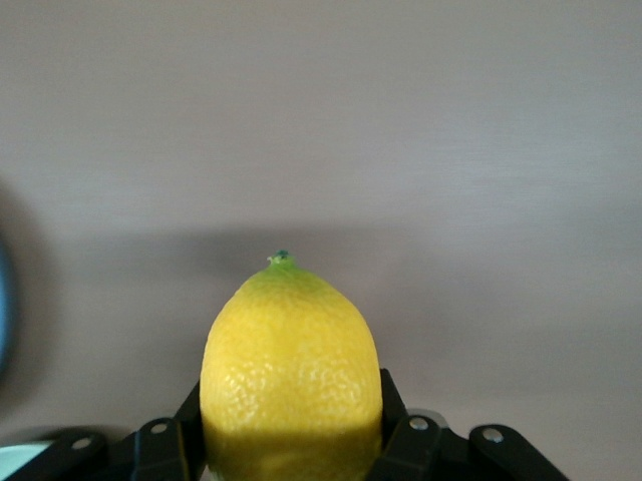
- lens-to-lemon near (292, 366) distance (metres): 0.110
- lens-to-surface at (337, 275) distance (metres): 0.228
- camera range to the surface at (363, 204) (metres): 0.223
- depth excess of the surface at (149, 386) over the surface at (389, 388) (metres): 0.113
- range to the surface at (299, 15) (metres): 0.218
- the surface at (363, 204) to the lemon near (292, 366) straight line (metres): 0.131
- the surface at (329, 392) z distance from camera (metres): 0.109
